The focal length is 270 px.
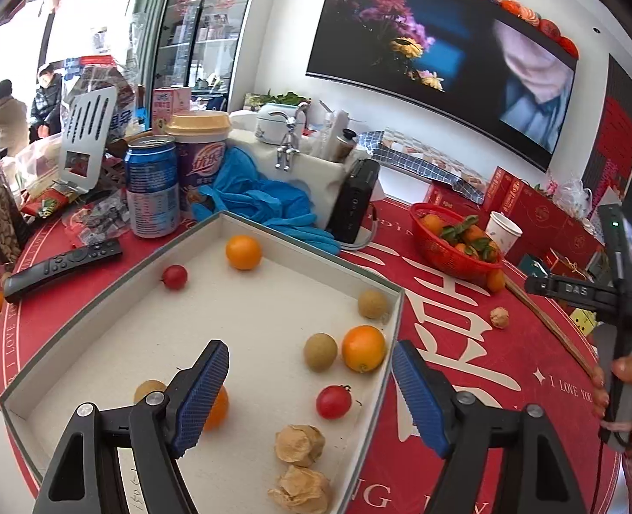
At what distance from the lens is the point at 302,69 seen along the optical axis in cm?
160.9

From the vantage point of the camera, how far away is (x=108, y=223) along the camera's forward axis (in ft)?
0.822

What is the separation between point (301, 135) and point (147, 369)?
28.9cm

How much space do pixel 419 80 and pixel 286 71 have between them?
0.958 meters

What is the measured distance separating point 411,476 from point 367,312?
0.490ft

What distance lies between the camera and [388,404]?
0.177 metres

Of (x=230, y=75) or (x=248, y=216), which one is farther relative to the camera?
(x=230, y=75)

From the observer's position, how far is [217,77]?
161.0 cm

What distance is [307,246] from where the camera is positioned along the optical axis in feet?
0.852

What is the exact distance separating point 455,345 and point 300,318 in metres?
0.167

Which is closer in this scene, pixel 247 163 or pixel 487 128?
pixel 247 163

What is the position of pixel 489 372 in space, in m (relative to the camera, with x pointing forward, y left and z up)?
(0.218, -0.185, -0.118)

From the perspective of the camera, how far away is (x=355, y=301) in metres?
0.259

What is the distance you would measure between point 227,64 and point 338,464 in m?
2.204

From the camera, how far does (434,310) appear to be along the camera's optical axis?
11.02 inches

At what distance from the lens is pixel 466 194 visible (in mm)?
1427

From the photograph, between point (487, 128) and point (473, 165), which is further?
point (473, 165)

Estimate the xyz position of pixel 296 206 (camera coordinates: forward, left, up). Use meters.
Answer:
(0.314, 0.023, 0.061)

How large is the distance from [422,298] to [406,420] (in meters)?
0.158

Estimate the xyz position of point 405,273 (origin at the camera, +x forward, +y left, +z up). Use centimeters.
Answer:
(32.7, -11.4, -2.0)

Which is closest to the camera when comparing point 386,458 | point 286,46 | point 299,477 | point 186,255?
point 299,477

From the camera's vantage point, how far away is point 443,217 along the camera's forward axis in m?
0.432

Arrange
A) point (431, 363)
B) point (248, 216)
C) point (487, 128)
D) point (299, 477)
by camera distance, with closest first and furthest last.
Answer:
point (299, 477) < point (431, 363) < point (248, 216) < point (487, 128)
